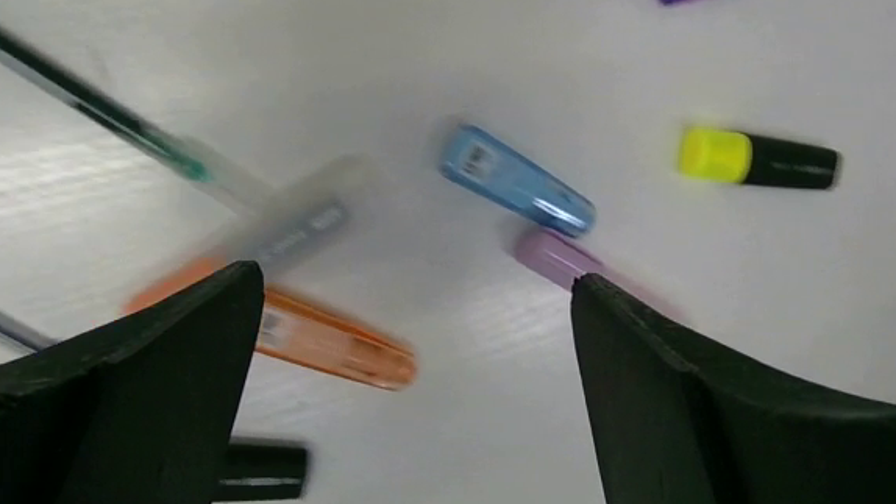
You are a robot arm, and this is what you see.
Which is closer to the manipulator's fingertips, the yellow-capped highlighter or the blue marker at pixel 481,164?
That's the blue marker.

